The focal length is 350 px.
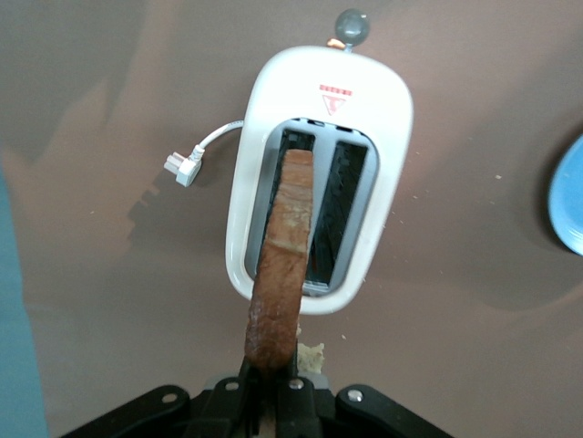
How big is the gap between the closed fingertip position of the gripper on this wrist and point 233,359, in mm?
422

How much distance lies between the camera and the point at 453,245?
469 millimetres

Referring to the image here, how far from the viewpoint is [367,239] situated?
0.956 ft

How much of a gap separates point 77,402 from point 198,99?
0.547m

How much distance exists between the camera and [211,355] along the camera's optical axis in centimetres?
54.7

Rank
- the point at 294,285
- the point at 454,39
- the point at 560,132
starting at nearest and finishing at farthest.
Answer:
the point at 294,285
the point at 454,39
the point at 560,132

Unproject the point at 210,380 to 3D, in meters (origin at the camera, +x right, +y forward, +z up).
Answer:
(-0.133, 0.558, -0.249)

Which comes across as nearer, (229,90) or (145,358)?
(229,90)

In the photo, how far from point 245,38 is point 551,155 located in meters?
0.384

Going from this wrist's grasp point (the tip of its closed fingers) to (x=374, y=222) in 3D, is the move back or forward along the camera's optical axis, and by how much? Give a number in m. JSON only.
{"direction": "forward", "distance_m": 0.122}

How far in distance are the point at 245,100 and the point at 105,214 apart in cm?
23.9

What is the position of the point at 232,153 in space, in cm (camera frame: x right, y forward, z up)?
(-7.5, 42.7, 8.4)

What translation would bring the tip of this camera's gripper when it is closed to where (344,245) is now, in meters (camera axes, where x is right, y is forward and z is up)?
(0.052, 0.133, 0.043)

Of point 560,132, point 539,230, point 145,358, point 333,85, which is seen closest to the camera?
point 333,85

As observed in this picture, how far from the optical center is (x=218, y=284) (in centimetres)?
49.8

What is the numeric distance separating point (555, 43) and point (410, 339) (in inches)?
16.23

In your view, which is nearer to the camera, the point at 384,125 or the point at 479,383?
the point at 384,125

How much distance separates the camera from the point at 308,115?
25.5 cm

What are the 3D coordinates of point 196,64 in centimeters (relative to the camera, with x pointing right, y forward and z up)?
(-11.0, 39.2, 17.7)

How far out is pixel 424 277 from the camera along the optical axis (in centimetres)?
48.8

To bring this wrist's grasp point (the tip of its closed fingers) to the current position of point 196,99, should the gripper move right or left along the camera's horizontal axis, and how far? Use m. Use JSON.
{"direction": "left", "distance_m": 0.103}

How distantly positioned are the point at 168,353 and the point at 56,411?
251 mm

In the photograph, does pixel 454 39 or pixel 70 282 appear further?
pixel 70 282

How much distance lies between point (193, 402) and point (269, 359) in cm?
3.0

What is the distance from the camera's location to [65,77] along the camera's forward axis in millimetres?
400

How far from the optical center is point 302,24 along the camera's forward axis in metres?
0.376

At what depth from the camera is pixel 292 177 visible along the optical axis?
182mm
